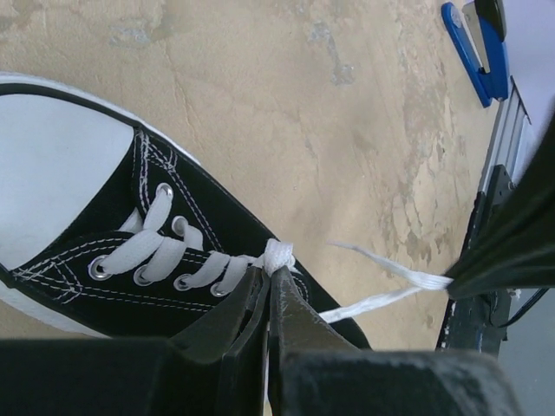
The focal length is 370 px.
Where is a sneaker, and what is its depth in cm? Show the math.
Location: (74, 208)
Endpoints: (11, 304), (131, 114)
Size in pixels = √((131 - 11)² + (304 - 114)²) = 225 px
Actual size ≈ 8.4 cm
Depth = focal length · actual size / size in pixels = 370 · 8.4 / 225 = 13.8 cm
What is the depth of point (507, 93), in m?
0.505
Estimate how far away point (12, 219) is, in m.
0.117
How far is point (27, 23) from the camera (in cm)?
16.0
